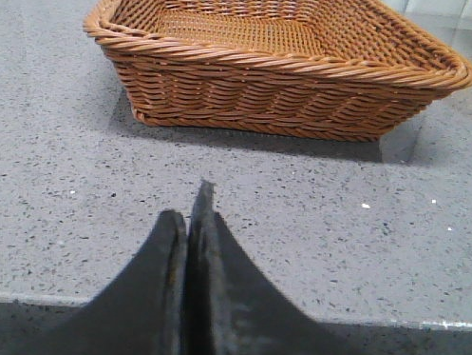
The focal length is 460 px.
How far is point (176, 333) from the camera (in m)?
0.069
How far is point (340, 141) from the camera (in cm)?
32.3
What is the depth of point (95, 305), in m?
0.066
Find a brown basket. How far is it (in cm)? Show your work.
Position in the image: (270, 74)
Edges: (88, 35), (471, 64)
Size in pixels = sqrt((471 - 88)**2 + (64 - 35)**2) = 384 px
True size ~ 23.3 cm
Distance from the camera = focal length * true size / size in pixels = 460 * 23.3 / 384 = 27.9 cm
